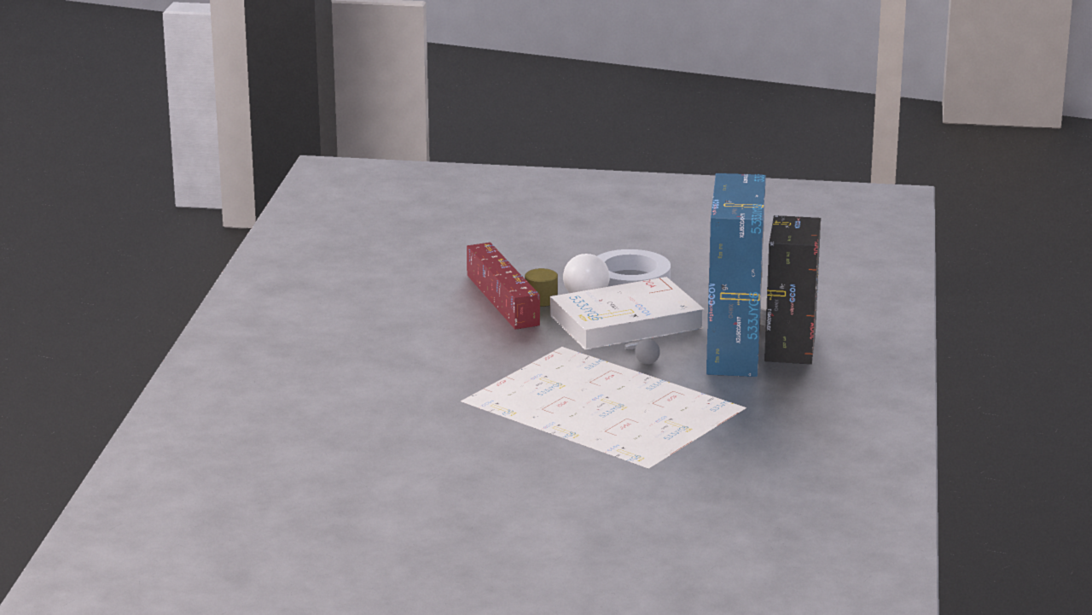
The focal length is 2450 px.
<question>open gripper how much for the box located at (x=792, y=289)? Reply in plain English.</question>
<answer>Measured across, the box located at (x=792, y=289) comes to 0.2 ft.</answer>
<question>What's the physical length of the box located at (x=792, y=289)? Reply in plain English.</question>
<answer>In real life, the box located at (x=792, y=289) is about 0.6 ft long.</answer>
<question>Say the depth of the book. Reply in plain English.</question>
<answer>Along the camera's viewing axis, the book is 10.8 ft out.</answer>
